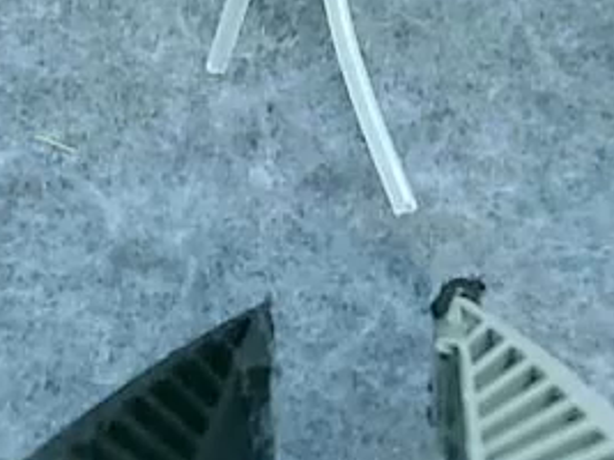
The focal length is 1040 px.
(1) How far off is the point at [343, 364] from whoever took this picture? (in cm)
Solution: 13.8 centimeters, roughly.
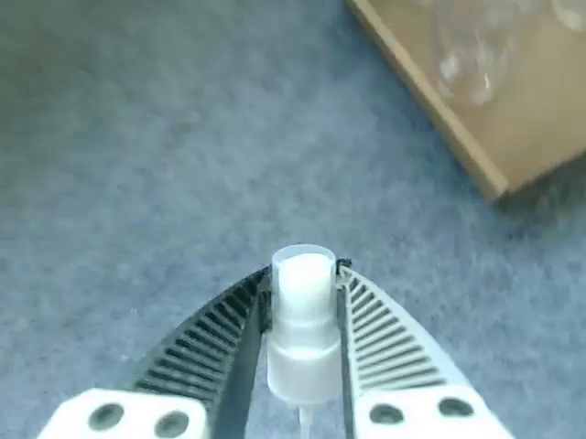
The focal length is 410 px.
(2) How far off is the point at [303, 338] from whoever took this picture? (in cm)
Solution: 12.4 centimeters, roughly.
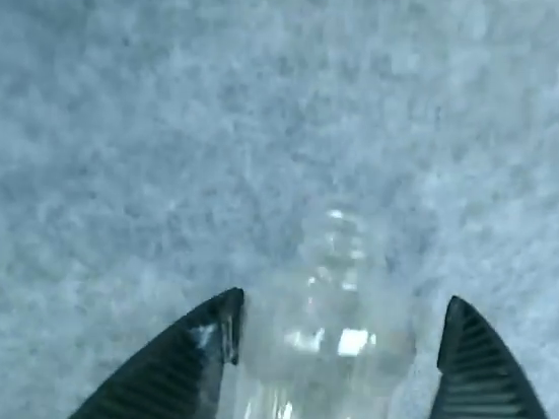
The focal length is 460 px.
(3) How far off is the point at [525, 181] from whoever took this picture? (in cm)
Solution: 11.4 centimeters, roughly.
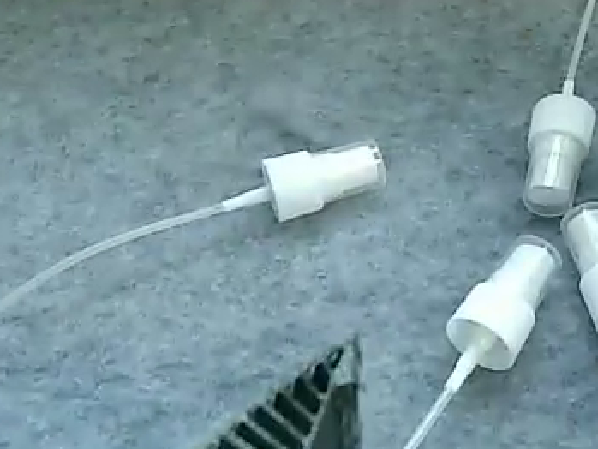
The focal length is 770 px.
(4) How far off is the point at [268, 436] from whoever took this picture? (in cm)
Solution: 10.9 centimeters, roughly.
